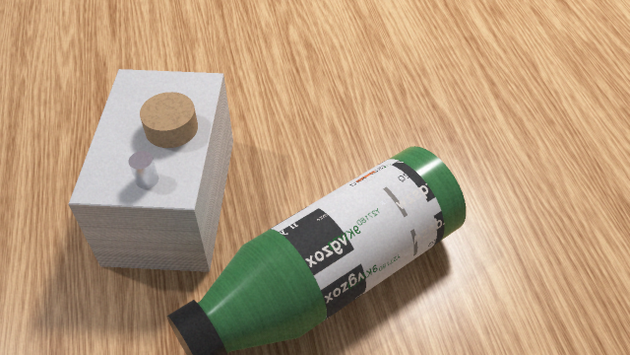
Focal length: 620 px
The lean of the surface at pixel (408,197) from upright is 70°.
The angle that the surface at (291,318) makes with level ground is 66°.
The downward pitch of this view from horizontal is 51°.
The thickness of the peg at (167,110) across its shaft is 1.0 in.
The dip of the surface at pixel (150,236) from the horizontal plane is 90°.
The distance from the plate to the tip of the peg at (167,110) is 0.5 in.
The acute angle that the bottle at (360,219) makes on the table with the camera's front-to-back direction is 53°.
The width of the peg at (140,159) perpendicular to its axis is 0.4 in.
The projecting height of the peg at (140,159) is 0.6 in.
